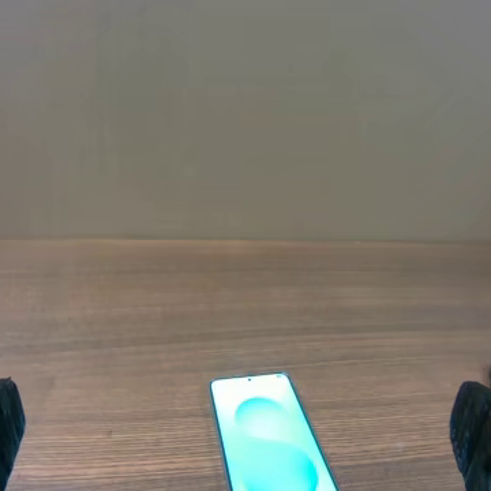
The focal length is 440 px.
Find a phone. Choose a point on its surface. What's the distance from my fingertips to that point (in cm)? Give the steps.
Where the fingertips would meet: at (239, 403), depth ≈ 9.5 cm
Phone: at (274, 458), depth ≈ 30.3 cm
Ahead = object depth − fingertip depth = 30.3 − 9.5 = 20.8 cm
Right of the fingertips ≈ 2.2 cm
Down from the fingertips ≈ 11.2 cm
Distance = √(ahead² + right² + down²) = √(20.8² + 2.2² + 11.2²) = 23.7 cm
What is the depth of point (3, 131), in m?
0.54
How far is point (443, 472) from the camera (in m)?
0.31
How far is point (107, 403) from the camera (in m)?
0.35
